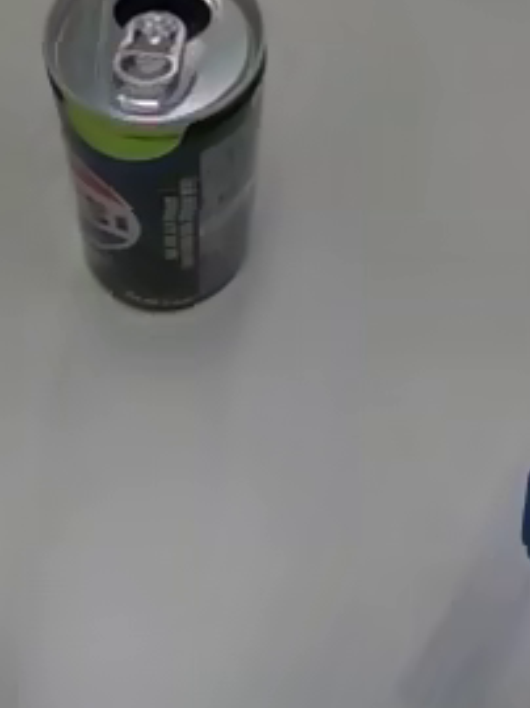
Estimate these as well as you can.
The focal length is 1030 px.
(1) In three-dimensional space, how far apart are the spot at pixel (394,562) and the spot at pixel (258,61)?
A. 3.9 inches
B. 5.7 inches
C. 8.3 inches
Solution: B.
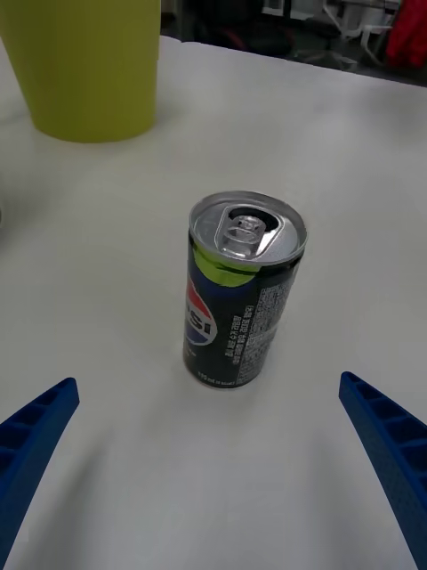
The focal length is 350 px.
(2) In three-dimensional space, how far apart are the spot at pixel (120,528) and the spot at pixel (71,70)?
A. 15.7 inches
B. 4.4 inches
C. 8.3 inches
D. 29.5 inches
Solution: A.
